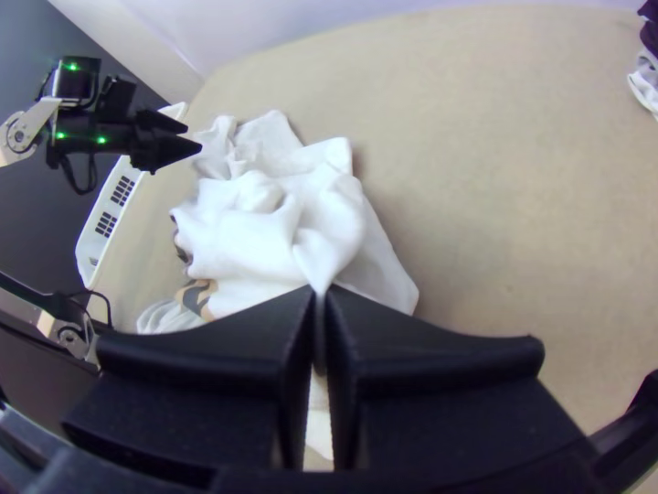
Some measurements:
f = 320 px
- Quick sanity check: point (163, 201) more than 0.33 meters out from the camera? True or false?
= true
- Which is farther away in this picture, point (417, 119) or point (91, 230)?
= point (91, 230)
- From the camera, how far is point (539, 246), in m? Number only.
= 0.189
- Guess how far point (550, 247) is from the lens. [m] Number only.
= 0.183
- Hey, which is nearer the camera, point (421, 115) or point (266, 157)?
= point (421, 115)
